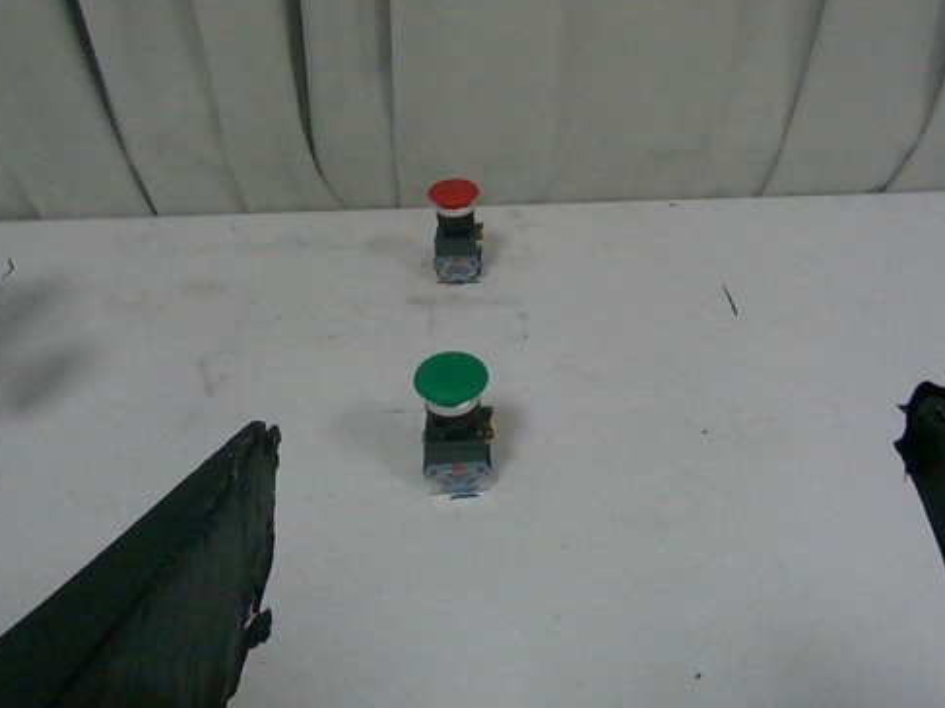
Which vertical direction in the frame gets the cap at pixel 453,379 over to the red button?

up

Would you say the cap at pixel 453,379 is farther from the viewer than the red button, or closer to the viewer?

closer

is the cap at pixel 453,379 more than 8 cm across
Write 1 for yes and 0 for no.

0

